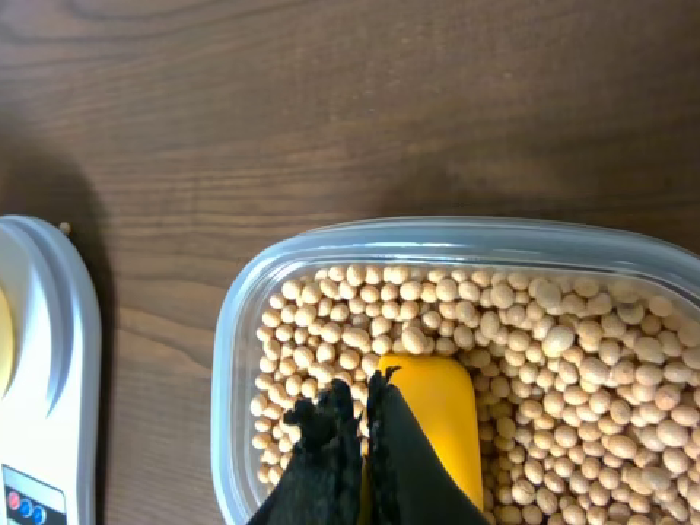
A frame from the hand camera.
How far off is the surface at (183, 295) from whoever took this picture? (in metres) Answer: 0.269 m
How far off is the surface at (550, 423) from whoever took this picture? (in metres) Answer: 0.146 m
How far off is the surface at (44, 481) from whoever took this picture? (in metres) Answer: 0.289 m
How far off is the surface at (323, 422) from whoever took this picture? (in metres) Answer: 0.083 m
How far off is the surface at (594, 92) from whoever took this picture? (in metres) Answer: 0.179 m
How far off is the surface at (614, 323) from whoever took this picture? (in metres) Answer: 0.131 m
